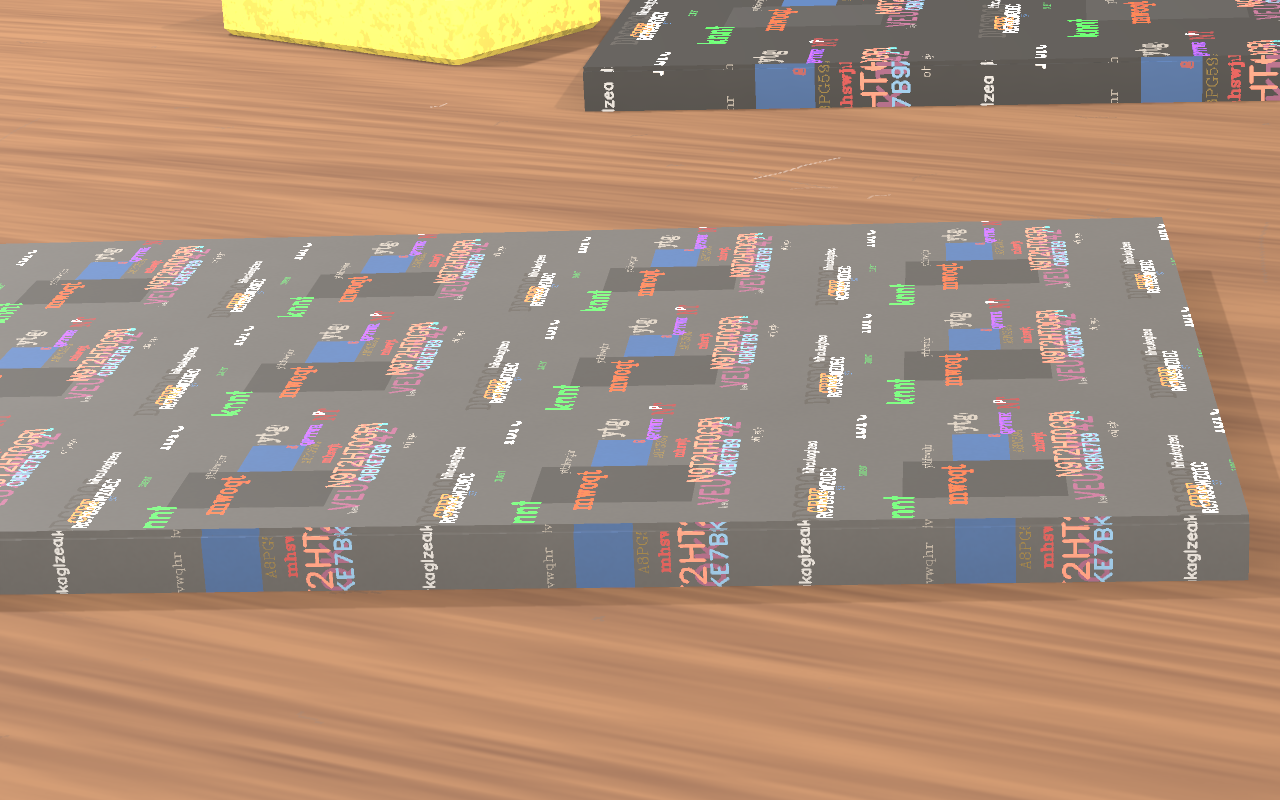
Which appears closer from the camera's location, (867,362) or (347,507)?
(347,507)

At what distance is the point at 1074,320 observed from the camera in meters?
0.52

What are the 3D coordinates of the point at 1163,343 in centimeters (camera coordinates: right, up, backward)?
(8.7, 0.9, -50.6)

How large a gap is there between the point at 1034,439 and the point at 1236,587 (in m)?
0.05

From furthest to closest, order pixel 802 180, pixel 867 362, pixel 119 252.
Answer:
pixel 802 180 > pixel 119 252 > pixel 867 362

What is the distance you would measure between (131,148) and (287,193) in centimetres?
6.6

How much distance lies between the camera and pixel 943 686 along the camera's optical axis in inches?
15.80

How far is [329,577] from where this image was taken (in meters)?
0.44

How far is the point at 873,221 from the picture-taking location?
624mm

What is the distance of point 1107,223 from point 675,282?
87 mm

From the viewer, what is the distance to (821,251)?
0.57 m

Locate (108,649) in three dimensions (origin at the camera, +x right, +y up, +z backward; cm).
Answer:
(-7.5, -3.5, -42.7)

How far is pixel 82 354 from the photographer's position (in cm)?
52.9

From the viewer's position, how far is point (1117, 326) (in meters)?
0.52

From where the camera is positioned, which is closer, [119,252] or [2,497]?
[2,497]

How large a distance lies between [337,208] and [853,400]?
201 mm

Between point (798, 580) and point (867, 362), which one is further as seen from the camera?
point (867, 362)

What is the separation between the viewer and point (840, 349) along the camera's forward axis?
511 mm

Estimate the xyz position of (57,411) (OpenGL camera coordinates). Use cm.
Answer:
(-9.6, -0.2, -49.9)

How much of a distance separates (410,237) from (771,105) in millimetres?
158

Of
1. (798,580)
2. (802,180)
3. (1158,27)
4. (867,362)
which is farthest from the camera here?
(1158,27)

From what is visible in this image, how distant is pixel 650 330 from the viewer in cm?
52.7
